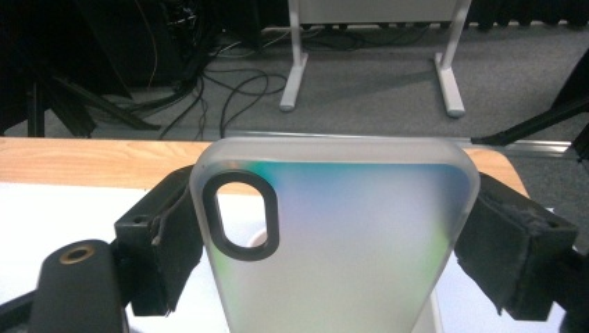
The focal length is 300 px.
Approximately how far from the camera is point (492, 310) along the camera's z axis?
0.737 ft

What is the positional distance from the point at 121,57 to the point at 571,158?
73.44 inches

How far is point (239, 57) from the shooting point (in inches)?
70.71

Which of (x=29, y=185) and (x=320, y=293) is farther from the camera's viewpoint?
(x=29, y=185)

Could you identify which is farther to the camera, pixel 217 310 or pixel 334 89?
pixel 334 89

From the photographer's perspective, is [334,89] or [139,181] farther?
[334,89]

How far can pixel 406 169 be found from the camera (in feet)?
0.213

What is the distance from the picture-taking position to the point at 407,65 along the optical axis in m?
1.596

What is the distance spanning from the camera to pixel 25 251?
288mm

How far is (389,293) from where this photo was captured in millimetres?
87

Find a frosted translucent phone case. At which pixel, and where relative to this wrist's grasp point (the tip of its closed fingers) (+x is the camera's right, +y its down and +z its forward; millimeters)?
(347,235), offset (5, 11, -38)

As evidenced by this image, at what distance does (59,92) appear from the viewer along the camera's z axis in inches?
49.50

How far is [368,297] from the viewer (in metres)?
0.088

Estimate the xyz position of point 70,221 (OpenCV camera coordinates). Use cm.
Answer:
(-23.0, 5.7, 30.8)

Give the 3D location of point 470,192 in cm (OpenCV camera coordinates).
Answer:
(4.0, 0.6, 6.8)

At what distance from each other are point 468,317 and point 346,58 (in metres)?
1.645

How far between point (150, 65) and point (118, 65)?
12.9 centimetres

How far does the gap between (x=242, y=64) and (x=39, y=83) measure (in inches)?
37.06
